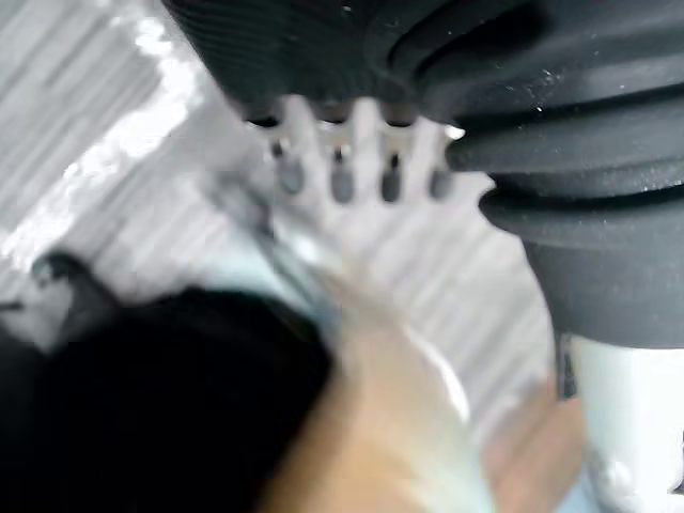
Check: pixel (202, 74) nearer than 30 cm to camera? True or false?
false
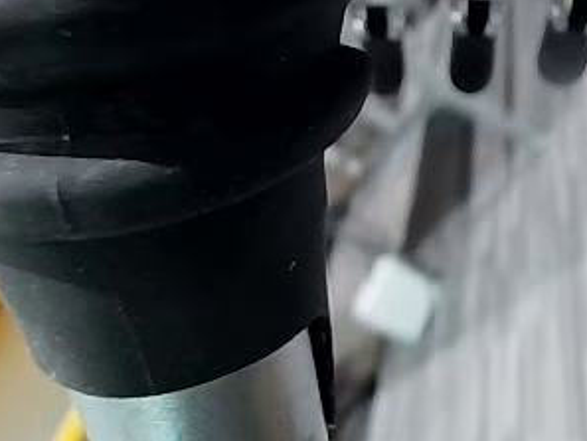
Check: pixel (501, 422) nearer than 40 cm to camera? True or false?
false
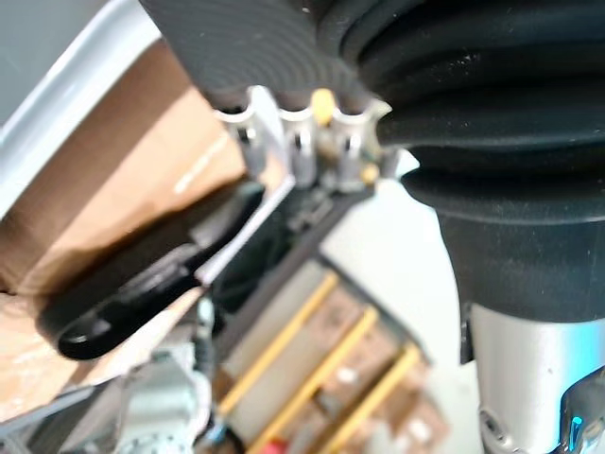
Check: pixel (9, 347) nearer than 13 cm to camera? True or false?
false
